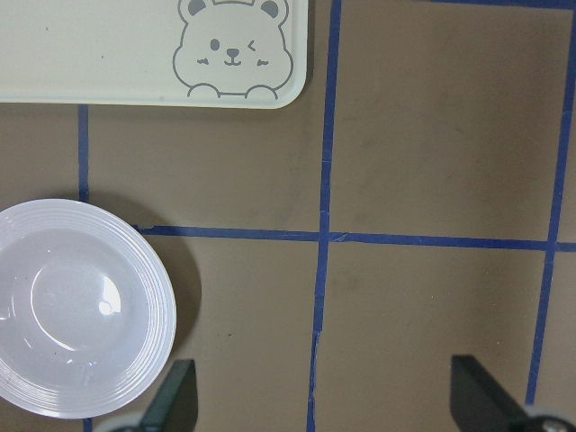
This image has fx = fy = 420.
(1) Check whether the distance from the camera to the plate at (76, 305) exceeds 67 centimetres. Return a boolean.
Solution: false
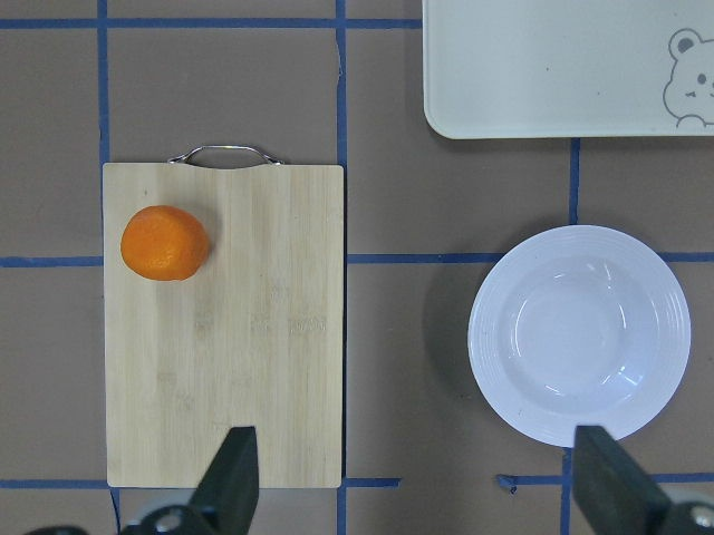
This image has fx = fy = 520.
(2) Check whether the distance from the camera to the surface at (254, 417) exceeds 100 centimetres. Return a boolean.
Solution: false
